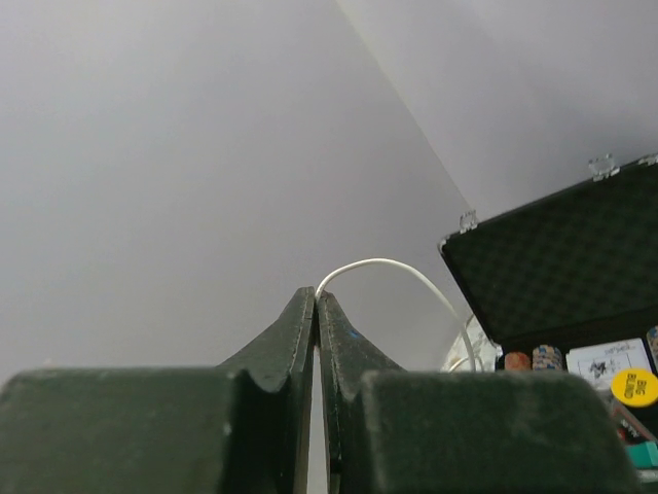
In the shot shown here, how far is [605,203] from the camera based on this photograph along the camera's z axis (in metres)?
0.502

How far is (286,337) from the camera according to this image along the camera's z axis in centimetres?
9.6

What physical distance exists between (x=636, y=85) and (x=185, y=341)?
66.3cm

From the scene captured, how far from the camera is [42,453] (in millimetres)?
30

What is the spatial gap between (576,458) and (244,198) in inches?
23.60

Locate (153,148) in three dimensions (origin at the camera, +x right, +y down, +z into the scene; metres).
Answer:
(-0.228, -0.139, 0.548)

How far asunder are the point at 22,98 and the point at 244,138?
0.277 meters

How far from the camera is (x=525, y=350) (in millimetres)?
625

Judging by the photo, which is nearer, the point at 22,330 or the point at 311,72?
the point at 22,330

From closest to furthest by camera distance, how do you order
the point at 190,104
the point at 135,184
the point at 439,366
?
the point at 135,184 < the point at 190,104 < the point at 439,366

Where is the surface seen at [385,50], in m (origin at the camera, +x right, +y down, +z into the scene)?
(0.114, -0.355, 0.713)

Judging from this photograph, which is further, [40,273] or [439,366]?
[439,366]

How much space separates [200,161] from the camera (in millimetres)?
578

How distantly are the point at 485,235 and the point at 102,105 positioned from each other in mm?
559

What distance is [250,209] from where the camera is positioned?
61.0cm

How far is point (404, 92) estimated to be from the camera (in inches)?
29.67

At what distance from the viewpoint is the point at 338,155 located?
694 mm

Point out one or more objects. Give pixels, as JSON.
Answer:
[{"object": "wire", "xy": [410, 270]}]
